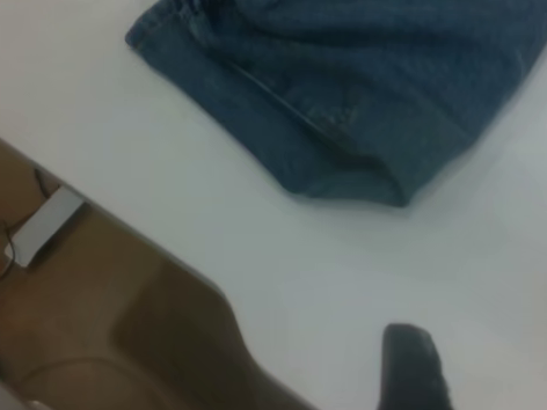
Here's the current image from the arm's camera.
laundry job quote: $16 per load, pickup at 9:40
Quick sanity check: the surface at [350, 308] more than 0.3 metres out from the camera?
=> Yes.
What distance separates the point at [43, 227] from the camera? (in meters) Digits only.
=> 1.229
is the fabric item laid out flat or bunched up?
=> It's partly bunched up, with visible folds and creases.
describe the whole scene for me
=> A crumpled piece of blue denim-like fabric lies on a white tabletop, cut off by the top of the frame. A dark rounded shape, probably a gripper finger, pokes in at the bottom. Past the table edge there's a brown floor with a pale rectangular item and some dark cord on it.
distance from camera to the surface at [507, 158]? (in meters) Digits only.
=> 0.447
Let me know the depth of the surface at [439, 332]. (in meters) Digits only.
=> 0.404
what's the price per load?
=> $16 per load
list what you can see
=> A blue denim-like garment or cloth, a white table, a dark gripper-like tip, a brown floor, a pale rectangular item and a dark cord.
